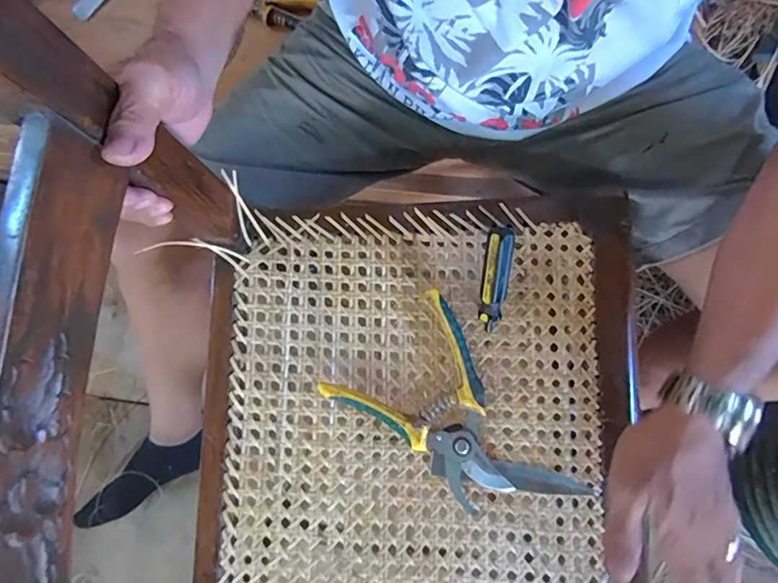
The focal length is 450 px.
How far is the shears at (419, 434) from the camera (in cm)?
40.3
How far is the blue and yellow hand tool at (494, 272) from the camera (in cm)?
39.6
